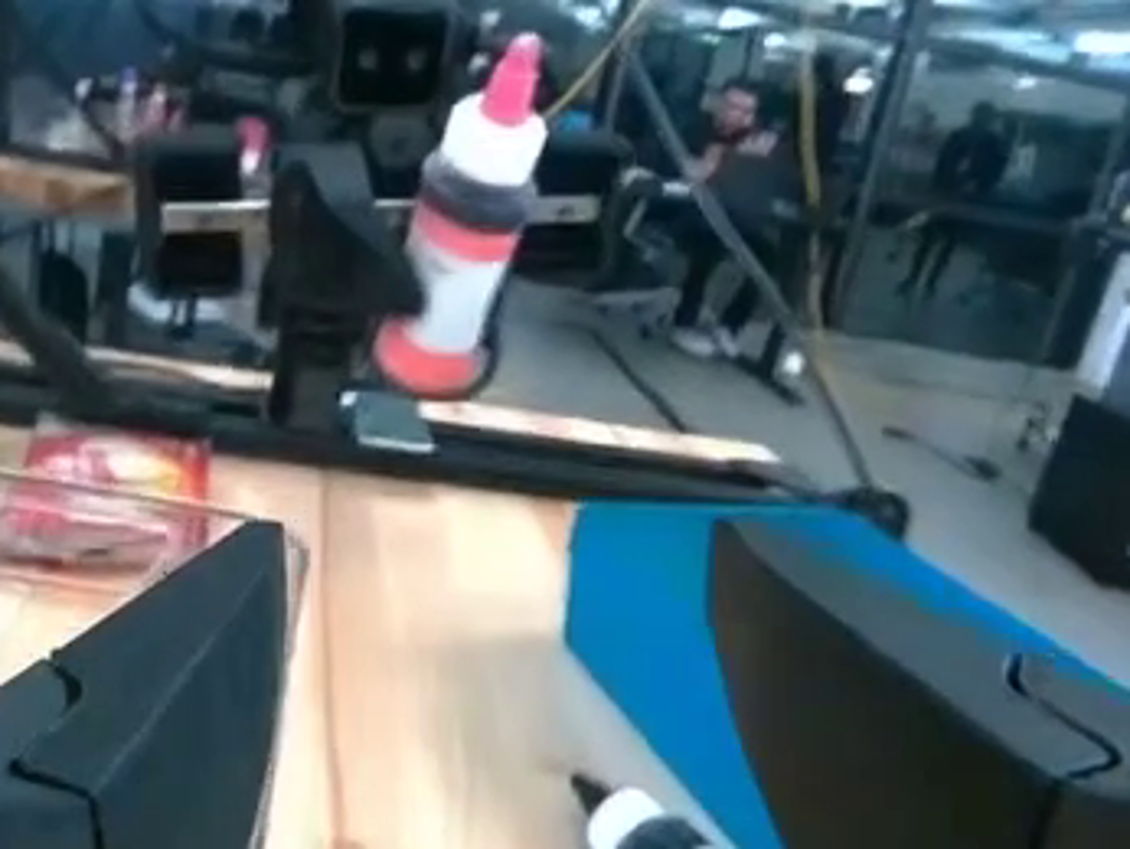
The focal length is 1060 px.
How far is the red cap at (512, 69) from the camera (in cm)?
28.6
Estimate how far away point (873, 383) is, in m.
4.79
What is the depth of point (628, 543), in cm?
56.0
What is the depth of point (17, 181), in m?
1.66
